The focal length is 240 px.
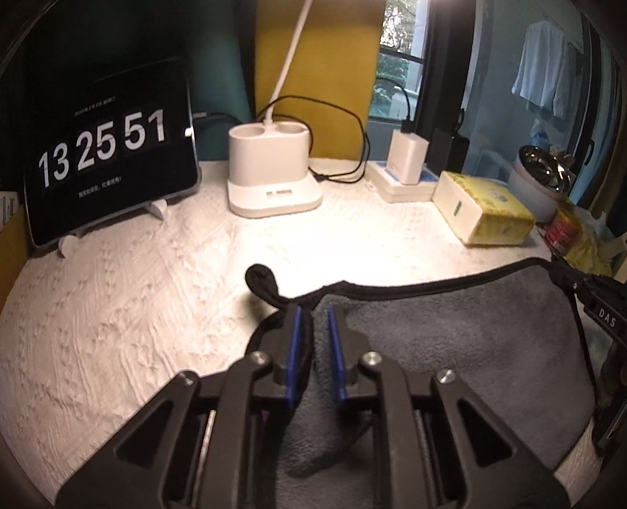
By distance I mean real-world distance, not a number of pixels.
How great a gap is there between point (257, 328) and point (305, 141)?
0.663 feet

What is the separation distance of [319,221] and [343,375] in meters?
0.18

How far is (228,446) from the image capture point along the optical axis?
0.04m

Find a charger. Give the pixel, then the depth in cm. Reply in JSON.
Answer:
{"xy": [408, 160], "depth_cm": 24.6}

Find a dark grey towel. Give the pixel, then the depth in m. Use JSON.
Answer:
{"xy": [451, 337], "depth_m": 0.130}

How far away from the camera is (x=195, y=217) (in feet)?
0.74

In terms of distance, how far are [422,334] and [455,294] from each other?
57 millimetres

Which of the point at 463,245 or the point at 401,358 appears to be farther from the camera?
the point at 463,245

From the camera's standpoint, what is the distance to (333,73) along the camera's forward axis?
0.688 feet

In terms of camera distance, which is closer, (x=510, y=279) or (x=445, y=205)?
(x=510, y=279)

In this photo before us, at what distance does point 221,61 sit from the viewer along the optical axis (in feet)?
0.64

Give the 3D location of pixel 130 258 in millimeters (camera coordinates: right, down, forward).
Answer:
(-167, 5, 176)

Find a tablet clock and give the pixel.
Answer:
(105, 156)

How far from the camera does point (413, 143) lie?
0.763 ft

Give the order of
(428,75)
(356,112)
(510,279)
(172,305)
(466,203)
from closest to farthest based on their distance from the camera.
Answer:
1. (172,305)
2. (510,279)
3. (466,203)
4. (356,112)
5. (428,75)

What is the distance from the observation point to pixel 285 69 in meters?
0.20

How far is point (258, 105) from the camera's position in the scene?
9.84 inches

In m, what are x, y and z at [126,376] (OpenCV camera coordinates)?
(-0.119, 0.080, 0.105)

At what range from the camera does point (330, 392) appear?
0.339ft

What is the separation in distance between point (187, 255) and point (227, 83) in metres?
0.20
